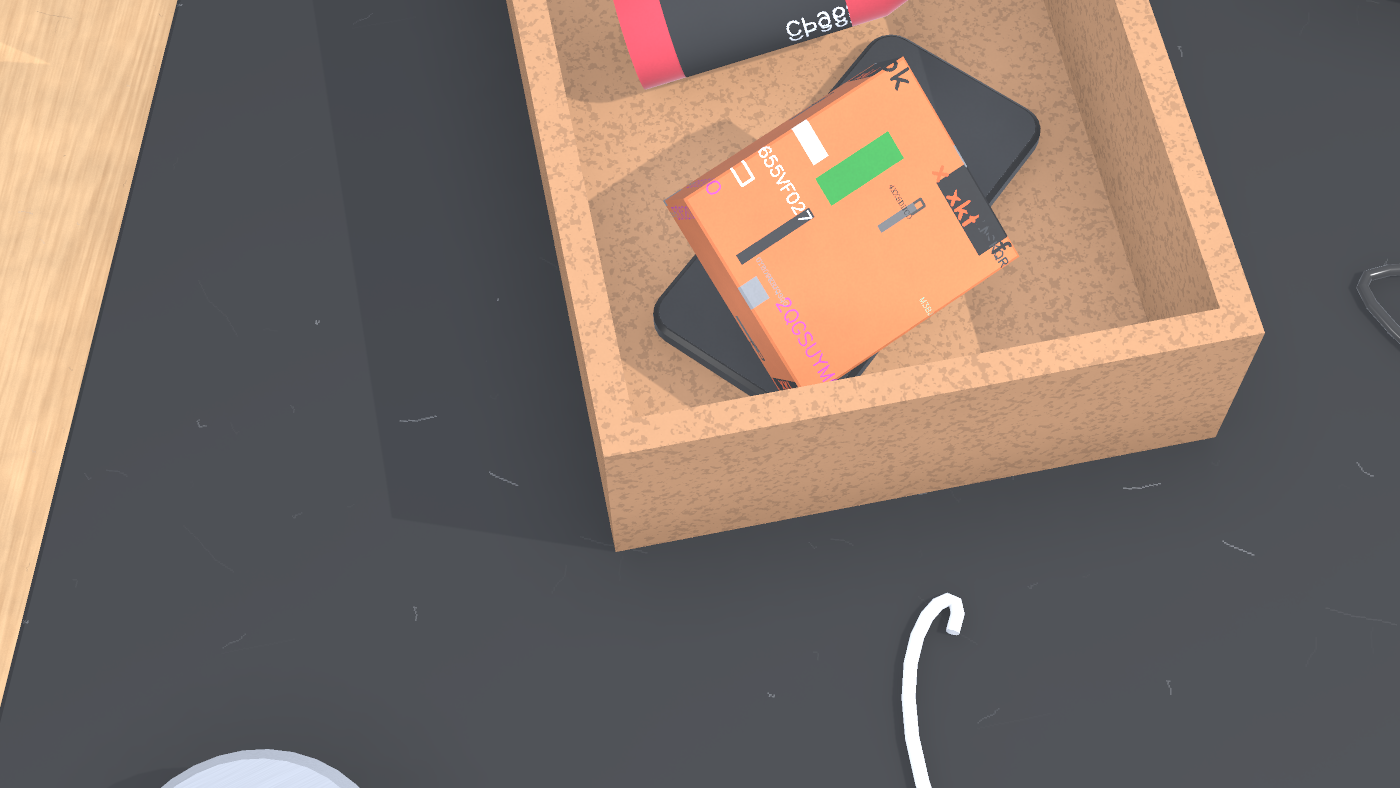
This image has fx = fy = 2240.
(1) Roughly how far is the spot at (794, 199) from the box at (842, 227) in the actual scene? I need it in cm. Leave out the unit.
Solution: 1.8
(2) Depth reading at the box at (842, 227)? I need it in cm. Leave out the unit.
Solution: 70.1
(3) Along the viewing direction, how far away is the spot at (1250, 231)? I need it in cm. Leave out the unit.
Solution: 76.6
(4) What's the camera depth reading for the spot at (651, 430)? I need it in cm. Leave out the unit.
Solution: 65.4
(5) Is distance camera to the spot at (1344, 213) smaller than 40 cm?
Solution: No
